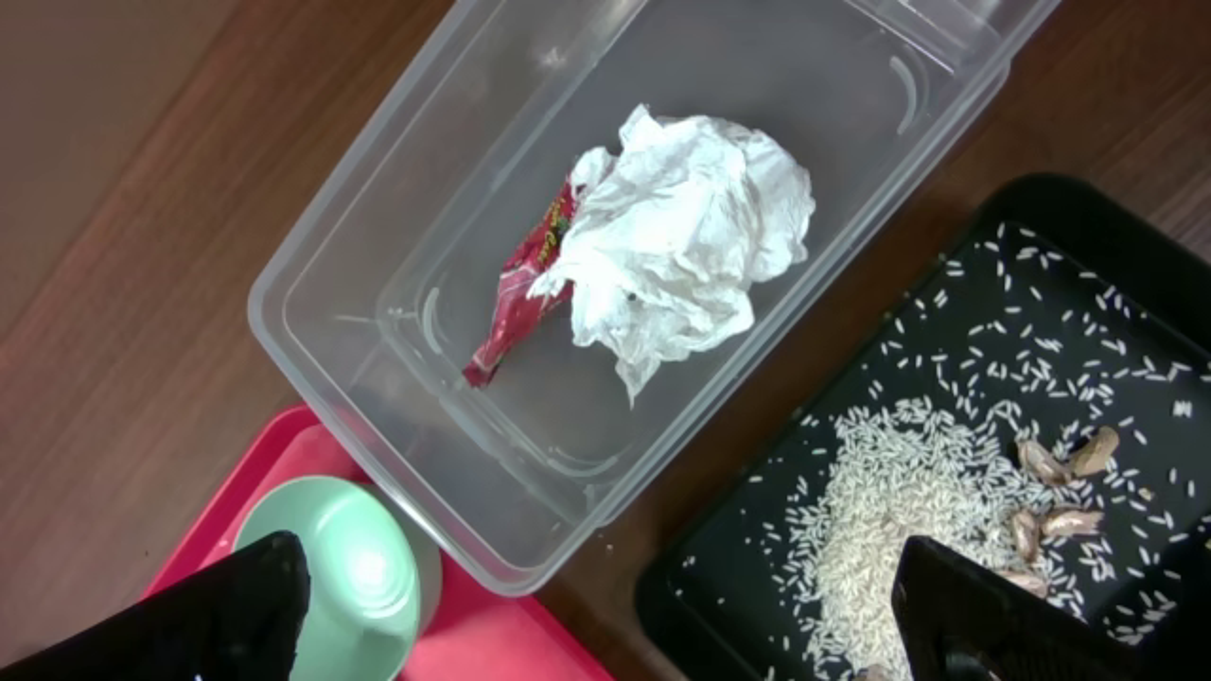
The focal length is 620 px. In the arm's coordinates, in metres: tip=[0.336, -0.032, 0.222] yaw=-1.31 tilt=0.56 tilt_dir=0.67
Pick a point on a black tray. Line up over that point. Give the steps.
Black tray: pixel (716, 621)
Where the gripper would land: (711, 441)
Gap right in the image ≈ 0.001 m
Gap up in the image ≈ -0.091 m
Image right, in the arm's axes = (cos(yaw), sin(yaw)) = (cos(-1.31), sin(-1.31)) = (0.258, -0.966)
Image up, in the arm's axes = (-sin(yaw), cos(yaw)) = (0.966, 0.258)
Move = gap right × image right + gap up × image up = 0.001 × (0.258, -0.966) + (-0.091) × (0.966, 0.258) = (-0.088, -0.024) m
Goal = tip + move = (0.336, -0.032) + (-0.088, -0.024) = (0.248, -0.056) m
Distance to move = √((-0.088)² + (-0.024)²) = 0.091 m
Lined up before the move (within 0.02 m)? 0.091 ≥ 0.02, so no
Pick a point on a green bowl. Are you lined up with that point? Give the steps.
Green bowl: pixel (360, 634)
Where the gripper would land: (711, 441)
Gap right in the image ≈ -0.194 m
Gap up in the image ≈ -0.112 m
Image right, in the arm's axes = (cos(yaw), sin(yaw)) = (cos(-1.31), sin(-1.31)) = (0.258, -0.966)
Image up, in the arm's axes = (-sin(yaw), cos(yaw)) = (0.966, 0.258)
Move = gap right × image right + gap up × image up = -0.194 × (0.258, -0.966) + (-0.112) × (0.966, 0.258) = (-0.158, 0.159) m
Goal = tip + move = (0.336, -0.032) + (-0.158, 0.159) = (0.178, 0.127) m
Distance to move = √((-0.158)² + 0.159²) = 0.224 m
Lined up (within 0.02 m)? 0.224 ≥ 0.02, so no
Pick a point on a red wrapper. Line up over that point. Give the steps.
Red wrapper: pixel (519, 313)
Where the gripper would land: (711, 441)
Gap right in the image ≈ -0.099 m
Gap up in the image ≈ 0.068 m
Image right, in the arm's axes = (cos(yaw), sin(yaw)) = (cos(-1.31), sin(-1.31)) = (0.258, -0.966)
Image up, in the arm's axes = (-sin(yaw), cos(yaw)) = (0.966, 0.258)
Move = gap right × image right + gap up × image up = -0.099 × (0.258, -0.966) + 0.068 × (0.966, 0.258) = (0.040, 0.113) m
Goal = tip + move = (0.336, -0.032) + (0.040, 0.113) = (0.376, 0.081) m
Distance to move = √(0.040² + 0.113²) = 0.120 m
Lined up before the move (within 0.02 m)? 0.120 ≥ 0.02, so no
